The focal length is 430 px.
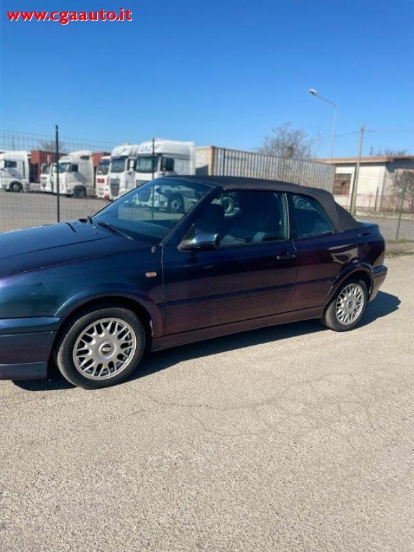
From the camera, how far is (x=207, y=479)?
253cm

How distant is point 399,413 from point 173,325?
1932 mm

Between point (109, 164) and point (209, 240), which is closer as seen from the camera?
point (209, 240)

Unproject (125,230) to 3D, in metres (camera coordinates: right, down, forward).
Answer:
(-0.75, -0.41, 3.95)

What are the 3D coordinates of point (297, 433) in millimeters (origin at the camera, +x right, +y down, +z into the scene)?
(638, 1104, 3037)

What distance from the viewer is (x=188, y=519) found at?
7.29 ft

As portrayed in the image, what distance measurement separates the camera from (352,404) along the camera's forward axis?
3.48m

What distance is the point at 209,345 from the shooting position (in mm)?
4410

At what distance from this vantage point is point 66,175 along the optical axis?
29906mm

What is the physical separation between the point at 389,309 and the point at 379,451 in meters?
3.63

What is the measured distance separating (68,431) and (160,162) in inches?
684

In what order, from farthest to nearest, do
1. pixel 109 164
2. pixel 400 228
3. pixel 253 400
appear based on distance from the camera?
1. pixel 109 164
2. pixel 400 228
3. pixel 253 400

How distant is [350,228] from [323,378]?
6.48 feet

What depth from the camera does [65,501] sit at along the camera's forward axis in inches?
90.4

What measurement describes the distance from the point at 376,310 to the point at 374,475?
12.3 feet

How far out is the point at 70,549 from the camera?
2018mm

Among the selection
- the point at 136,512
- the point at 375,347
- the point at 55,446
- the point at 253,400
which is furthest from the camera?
the point at 375,347

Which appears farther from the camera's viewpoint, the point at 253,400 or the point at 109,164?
the point at 109,164

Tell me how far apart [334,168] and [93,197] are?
51.9 feet

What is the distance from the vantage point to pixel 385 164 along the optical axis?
29.9 metres

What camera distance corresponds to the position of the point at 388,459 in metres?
2.83

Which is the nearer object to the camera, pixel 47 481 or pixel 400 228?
pixel 47 481

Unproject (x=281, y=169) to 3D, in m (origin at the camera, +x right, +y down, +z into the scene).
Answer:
(4.03, -5.72, 23.30)
